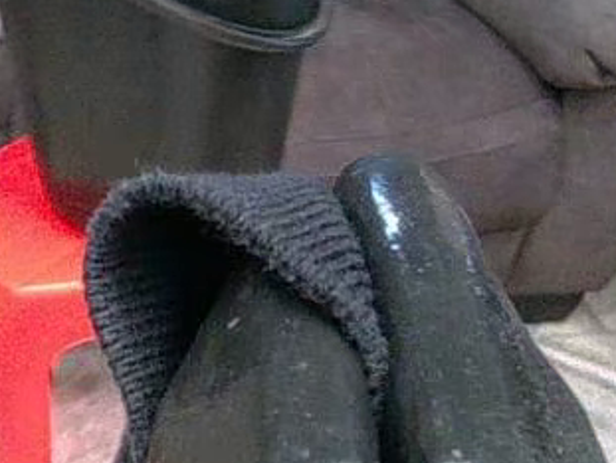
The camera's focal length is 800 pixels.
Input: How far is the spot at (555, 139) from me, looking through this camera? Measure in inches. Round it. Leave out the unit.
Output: 42
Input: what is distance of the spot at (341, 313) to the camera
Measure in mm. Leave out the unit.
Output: 64
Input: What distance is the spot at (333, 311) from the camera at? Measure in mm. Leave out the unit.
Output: 64
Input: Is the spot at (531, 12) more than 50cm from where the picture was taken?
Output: Yes.
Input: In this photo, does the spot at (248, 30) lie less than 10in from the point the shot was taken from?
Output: No.
